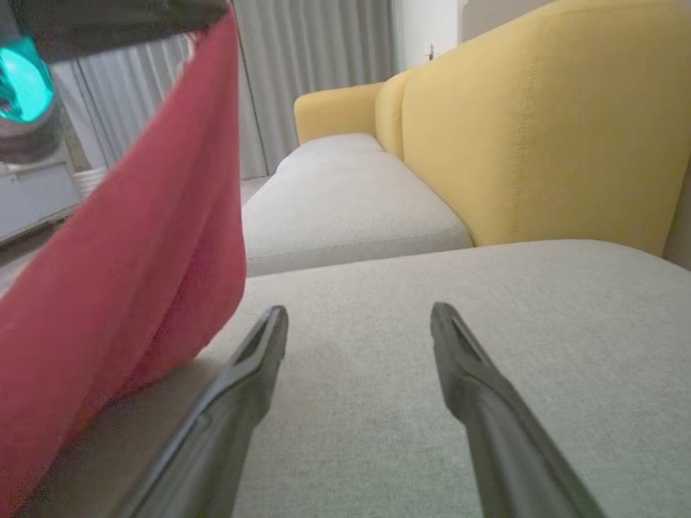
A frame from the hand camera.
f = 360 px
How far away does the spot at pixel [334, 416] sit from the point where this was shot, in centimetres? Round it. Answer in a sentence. The range from the camera to the spot at pixel [334, 416] is 23 centimeters.
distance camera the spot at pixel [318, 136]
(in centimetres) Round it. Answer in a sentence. The range from the camera to the spot at pixel [318, 136] is 287 centimeters.
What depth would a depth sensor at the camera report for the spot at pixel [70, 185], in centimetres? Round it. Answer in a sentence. From the lens, the spot at pixel [70, 185] is about 278 centimeters away.
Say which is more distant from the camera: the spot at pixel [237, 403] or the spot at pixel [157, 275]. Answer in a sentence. Checking the spot at pixel [237, 403] against the spot at pixel [157, 275], the farther from the camera turns out to be the spot at pixel [157, 275].
